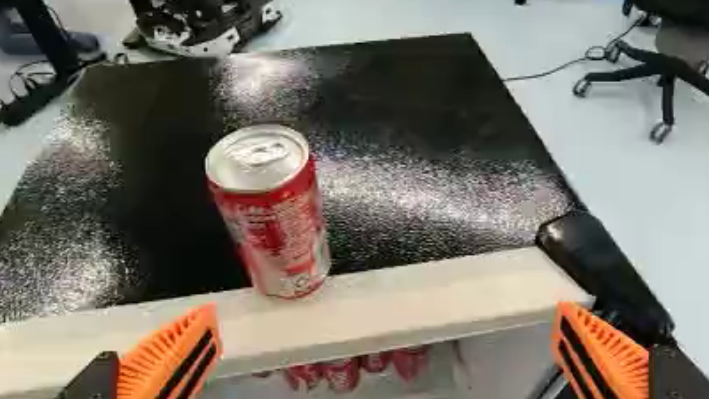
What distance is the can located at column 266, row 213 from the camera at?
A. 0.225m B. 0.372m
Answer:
A.
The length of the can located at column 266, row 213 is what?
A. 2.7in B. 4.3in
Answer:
B.
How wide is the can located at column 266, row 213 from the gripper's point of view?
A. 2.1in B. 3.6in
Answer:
A.
